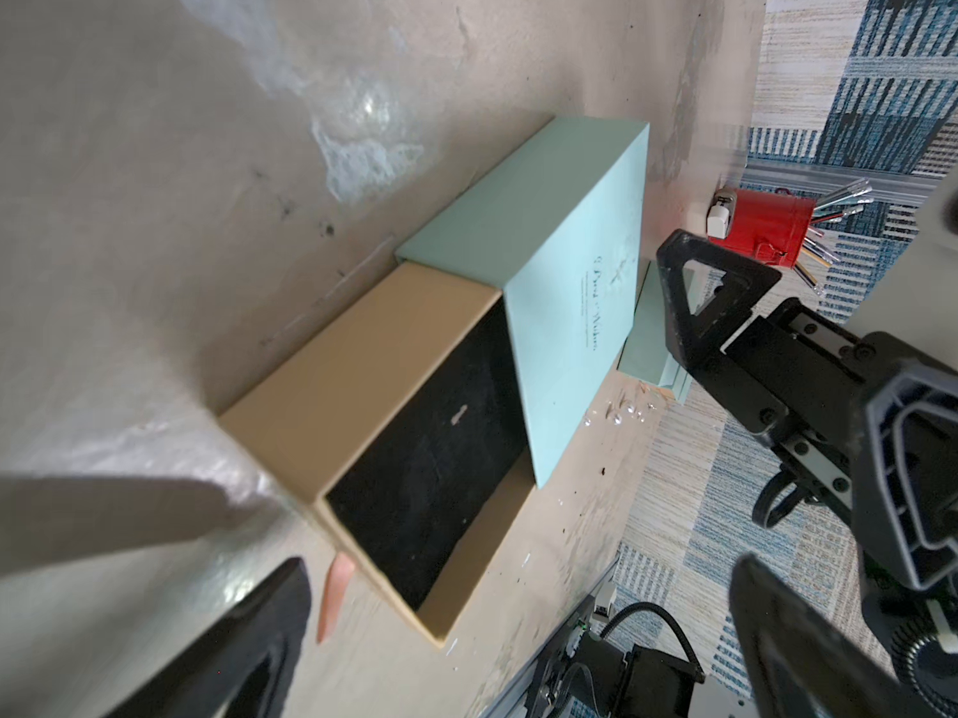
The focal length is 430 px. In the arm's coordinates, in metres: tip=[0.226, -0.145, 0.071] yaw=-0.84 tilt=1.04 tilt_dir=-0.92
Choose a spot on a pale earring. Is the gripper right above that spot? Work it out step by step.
Pale earring: pixel (458, 416)
Where the gripper would land: (424, 513)
Gap right in the picture ≈ 0.015 m
Gap up in the picture ≈ 0.019 m
Picture right, in the arm's axes = (cos(yaw), sin(yaw)) = (cos(-0.84), sin(-0.84)) = (0.667, -0.745)
Picture up, in the arm's axes = (-sin(yaw), cos(yaw)) = (0.745, 0.667)
Move = gap right × picture right + gap up × picture up = 0.015 × (0.667, -0.745) + 0.019 × (0.745, 0.667) = (0.024, 0.001) m
Goal = tip + move = (0.226, -0.145) + (0.024, 0.001) = (0.250, -0.144) m
Length of the move = √(0.024² + 0.001²) = 0.024 m
Lined up (within 0.02 m)? 0.024 ≥ 0.02, so no
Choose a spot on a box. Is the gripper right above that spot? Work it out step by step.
Box: pixel (579, 257)
Where the gripper would land: (424, 513)
Gap right in the picture ≈ 0.061 m
Gap up in the picture ≈ 0.044 m
Picture right, in the arm's axes = (cos(yaw), sin(yaw)) = (cos(-0.84), sin(-0.84)) = (0.667, -0.745)
Picture up, in the arm's axes = (-sin(yaw), cos(yaw)) = (0.745, 0.667)
Move = gap right × picture right + gap up × picture up = 0.061 × (0.667, -0.745) + 0.044 × (0.745, 0.667) = (0.073, -0.016) m
Goal = tip + move = (0.226, -0.145) + (0.073, -0.016) = (0.299, -0.161) m
Length of the move = √(0.073² + (-0.016)²) = 0.075 m
Lined up (within 0.02 m)? 0.075 ≥ 0.02, so no
